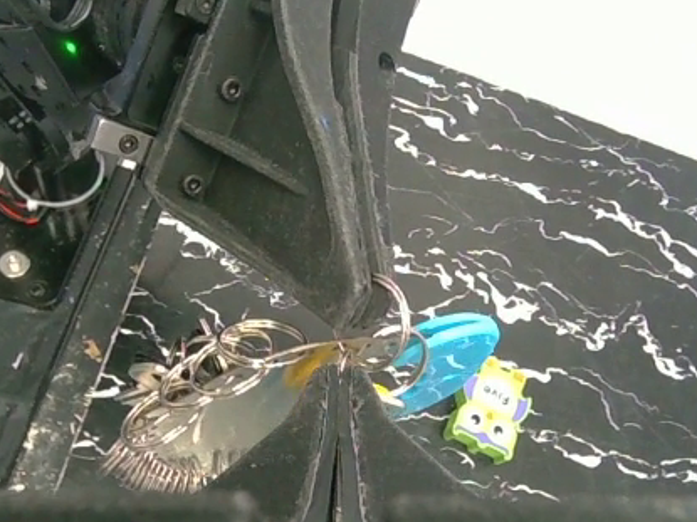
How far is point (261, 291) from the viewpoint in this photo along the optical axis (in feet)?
1.611

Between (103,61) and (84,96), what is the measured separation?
0.70 inches

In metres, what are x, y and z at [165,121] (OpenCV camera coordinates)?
(-0.053, -0.040, 0.192)

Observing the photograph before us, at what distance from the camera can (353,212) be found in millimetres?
161

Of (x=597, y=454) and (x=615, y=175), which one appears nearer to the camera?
(x=597, y=454)

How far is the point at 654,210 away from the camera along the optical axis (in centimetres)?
63.7

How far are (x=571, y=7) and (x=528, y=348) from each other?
0.326 m

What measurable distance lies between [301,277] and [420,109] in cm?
47.9

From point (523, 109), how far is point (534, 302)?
207 millimetres

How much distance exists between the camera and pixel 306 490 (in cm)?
7.7

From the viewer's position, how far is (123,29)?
0.241m

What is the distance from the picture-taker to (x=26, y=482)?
397 millimetres

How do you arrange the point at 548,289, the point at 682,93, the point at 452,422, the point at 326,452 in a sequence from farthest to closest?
1. the point at 682,93
2. the point at 548,289
3. the point at 452,422
4. the point at 326,452

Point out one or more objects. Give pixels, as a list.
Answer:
- keyring (220, 365)

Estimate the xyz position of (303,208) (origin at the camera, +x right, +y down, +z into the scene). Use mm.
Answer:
(-11, -13, 166)

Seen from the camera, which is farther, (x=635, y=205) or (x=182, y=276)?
(x=635, y=205)

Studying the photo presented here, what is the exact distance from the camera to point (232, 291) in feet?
1.590

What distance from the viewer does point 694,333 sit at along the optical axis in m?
0.584
